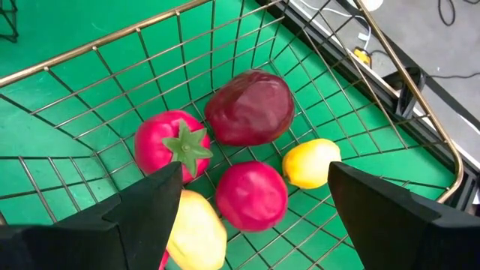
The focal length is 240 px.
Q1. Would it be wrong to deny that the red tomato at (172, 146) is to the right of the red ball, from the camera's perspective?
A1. no

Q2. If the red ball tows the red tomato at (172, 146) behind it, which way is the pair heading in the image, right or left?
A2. right

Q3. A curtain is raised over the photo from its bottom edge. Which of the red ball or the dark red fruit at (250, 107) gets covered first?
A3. the red ball

